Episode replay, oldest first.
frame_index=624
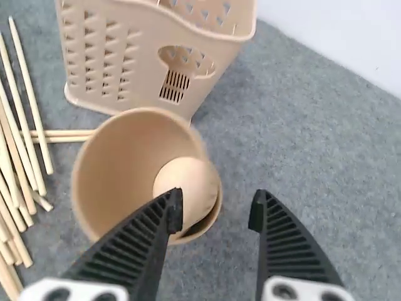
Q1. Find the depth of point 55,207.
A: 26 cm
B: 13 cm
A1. A

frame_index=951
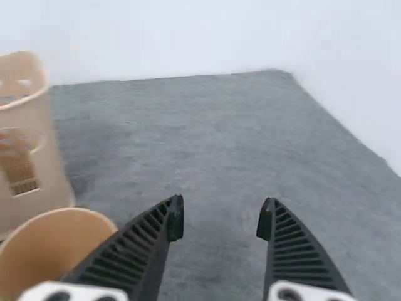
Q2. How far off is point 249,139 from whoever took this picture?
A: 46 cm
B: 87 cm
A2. A

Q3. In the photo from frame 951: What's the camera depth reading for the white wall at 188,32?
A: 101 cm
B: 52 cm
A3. B

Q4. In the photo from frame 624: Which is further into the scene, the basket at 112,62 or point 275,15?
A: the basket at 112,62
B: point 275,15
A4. B

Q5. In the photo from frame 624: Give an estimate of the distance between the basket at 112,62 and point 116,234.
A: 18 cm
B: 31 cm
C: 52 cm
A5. A

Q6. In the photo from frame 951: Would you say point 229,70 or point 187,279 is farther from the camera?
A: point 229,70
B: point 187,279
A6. A

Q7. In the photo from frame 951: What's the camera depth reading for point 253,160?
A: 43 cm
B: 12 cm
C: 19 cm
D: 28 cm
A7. A

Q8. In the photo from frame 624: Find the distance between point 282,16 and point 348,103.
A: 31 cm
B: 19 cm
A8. B

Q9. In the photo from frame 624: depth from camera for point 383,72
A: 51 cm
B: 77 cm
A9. A

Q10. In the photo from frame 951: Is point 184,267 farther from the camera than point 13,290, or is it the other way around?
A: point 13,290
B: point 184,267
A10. B

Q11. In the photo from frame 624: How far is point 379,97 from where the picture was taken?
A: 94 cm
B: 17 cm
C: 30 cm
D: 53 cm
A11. D

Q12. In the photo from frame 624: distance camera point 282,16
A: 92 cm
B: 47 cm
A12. B

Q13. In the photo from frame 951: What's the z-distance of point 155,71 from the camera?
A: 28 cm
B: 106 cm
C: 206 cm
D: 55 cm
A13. D

